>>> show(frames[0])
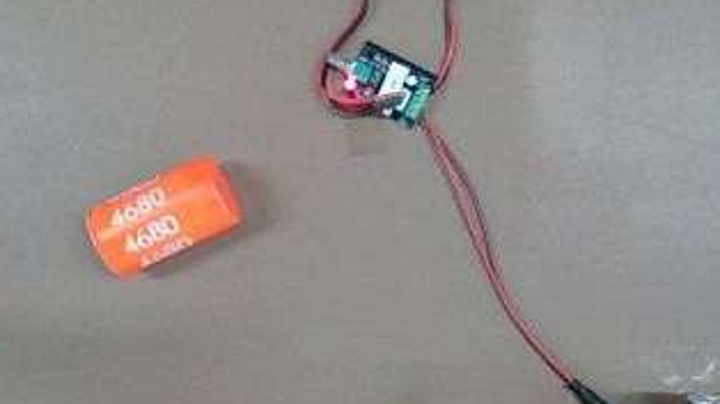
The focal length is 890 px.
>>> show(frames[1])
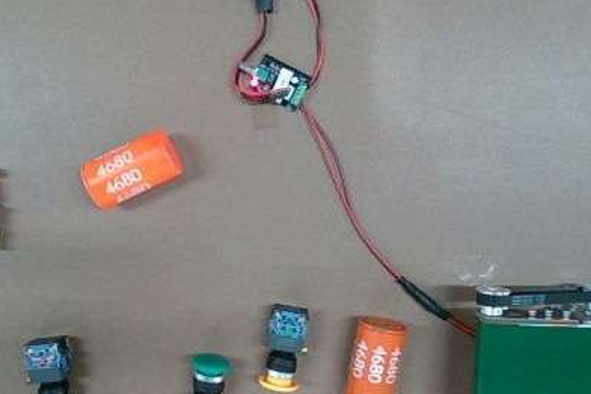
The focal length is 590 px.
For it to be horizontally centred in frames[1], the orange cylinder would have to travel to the right.
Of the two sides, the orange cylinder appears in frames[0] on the left.
